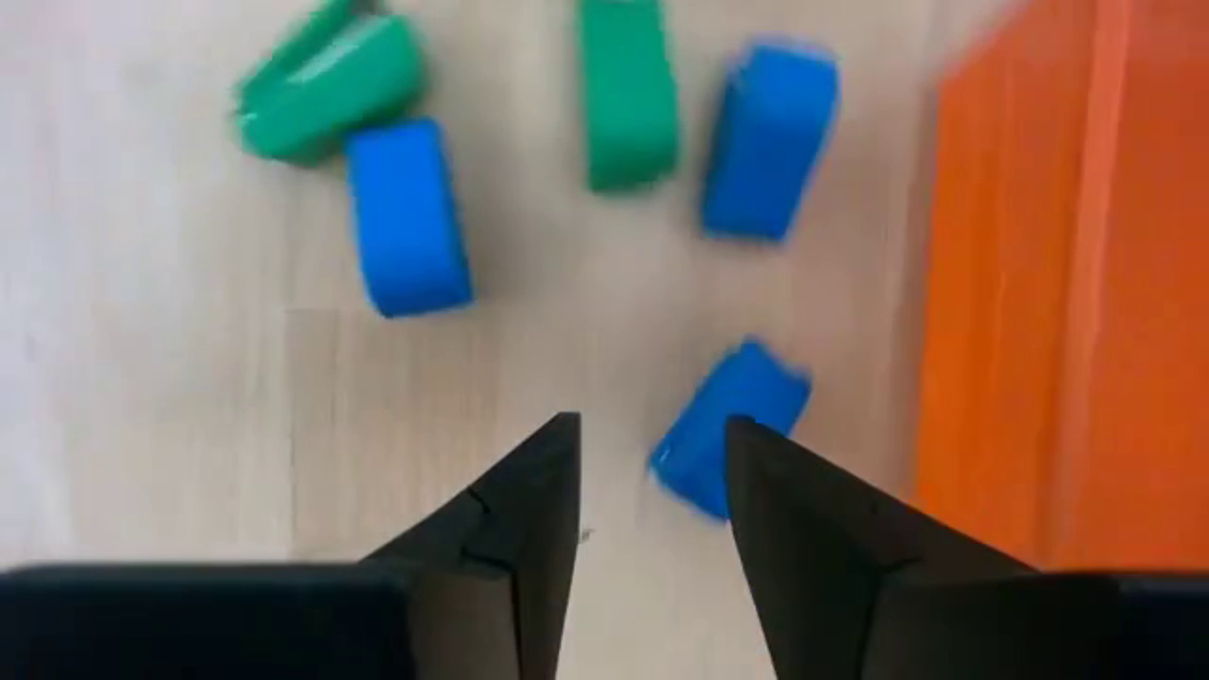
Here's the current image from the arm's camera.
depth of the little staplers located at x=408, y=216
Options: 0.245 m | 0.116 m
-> 0.116 m
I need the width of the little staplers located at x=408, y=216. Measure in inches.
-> 0.8 in.
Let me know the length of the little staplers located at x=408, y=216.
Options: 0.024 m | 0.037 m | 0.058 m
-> 0.037 m
